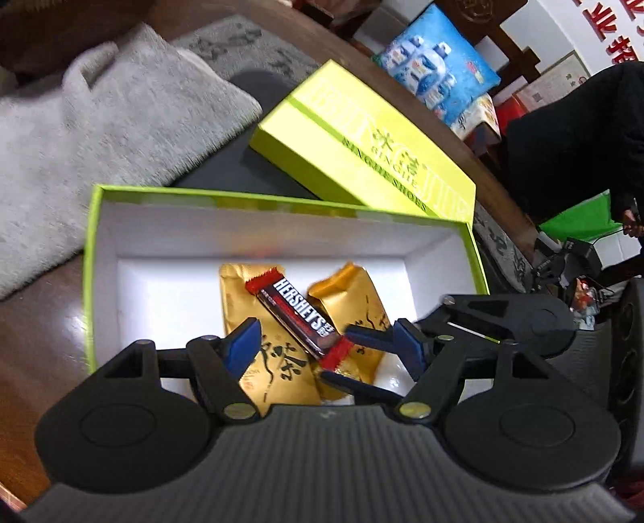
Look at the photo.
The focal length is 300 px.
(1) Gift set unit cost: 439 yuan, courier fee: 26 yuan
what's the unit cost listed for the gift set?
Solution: The gift set's unit cost is 439 yuan.
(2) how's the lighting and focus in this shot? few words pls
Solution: Well lit, mostly sharp
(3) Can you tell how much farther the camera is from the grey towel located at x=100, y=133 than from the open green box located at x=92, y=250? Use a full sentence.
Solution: The front-to-back separation from the open green box located at x=92, y=250 back to the grey towel located at x=100, y=133 is 8 cm.
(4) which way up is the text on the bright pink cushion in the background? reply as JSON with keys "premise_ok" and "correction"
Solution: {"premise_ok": false, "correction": "The cushion in the background is blue, not pink."}
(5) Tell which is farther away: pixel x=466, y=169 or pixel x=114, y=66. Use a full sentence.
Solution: Between pixel x=466, y=169 and pixel x=114, y=66, the more distant from the lens is pixel x=466, y=169.
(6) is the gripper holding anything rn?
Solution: No, its jaws are open and it doesn't appear to be holding anything.
